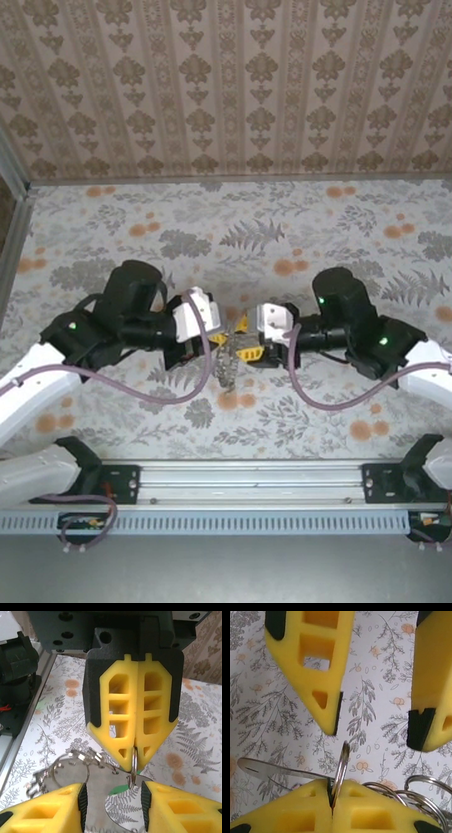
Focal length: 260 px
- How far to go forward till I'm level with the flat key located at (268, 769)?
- 183 millimetres
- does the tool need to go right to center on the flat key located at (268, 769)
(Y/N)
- N
